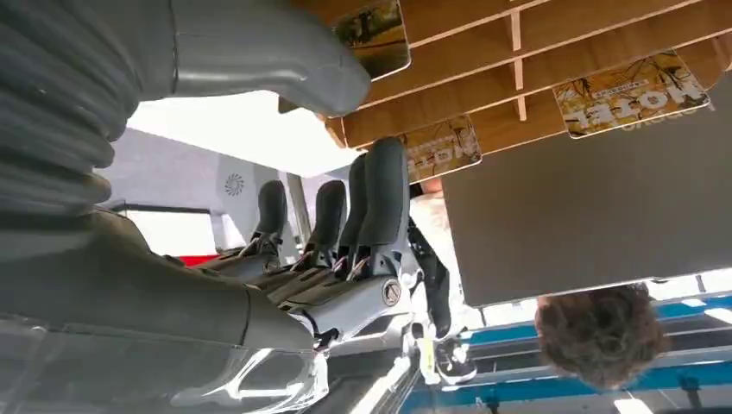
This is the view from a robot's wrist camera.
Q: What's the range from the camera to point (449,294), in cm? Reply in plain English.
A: Point (449,294) lies at roughly 201.5cm from the camera.
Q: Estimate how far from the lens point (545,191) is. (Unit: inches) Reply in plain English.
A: The depth of point (545,191) is 11.8in.
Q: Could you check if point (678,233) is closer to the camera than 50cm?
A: yes
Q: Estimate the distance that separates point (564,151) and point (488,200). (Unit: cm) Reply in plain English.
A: From point (564,151) to point (488,200) it is 7.3cm.
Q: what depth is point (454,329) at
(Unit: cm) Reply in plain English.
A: Point (454,329) has a depth from the camera of 202.2cm.
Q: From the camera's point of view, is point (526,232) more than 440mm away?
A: no
